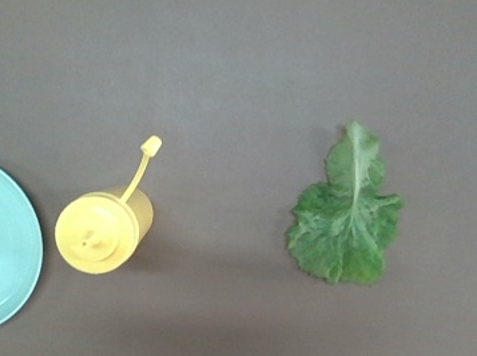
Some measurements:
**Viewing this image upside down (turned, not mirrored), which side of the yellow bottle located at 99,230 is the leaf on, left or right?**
left

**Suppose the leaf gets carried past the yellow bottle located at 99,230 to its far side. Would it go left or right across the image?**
left

